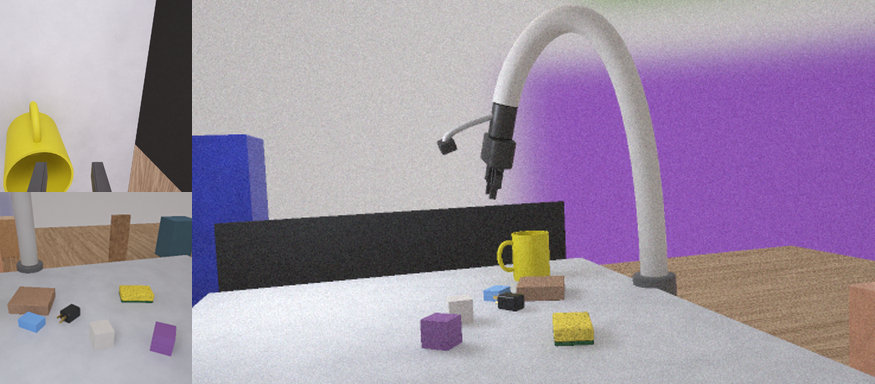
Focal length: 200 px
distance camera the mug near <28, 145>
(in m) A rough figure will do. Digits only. 0.22
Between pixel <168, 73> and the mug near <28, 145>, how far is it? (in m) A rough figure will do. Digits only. 0.41
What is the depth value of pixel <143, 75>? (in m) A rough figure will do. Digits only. 0.36
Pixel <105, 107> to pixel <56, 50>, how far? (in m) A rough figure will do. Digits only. 0.13
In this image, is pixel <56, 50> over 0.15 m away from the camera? yes
